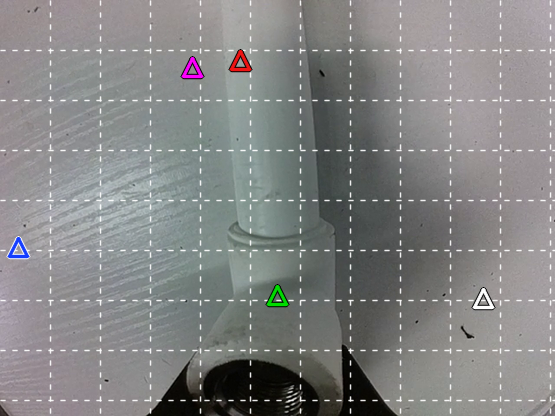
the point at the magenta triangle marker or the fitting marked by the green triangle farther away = the point at the magenta triangle marker
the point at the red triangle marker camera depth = 8.7 cm
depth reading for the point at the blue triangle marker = 9.3 cm
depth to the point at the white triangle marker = 14.4 cm
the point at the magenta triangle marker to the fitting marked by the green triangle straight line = 8.1 cm
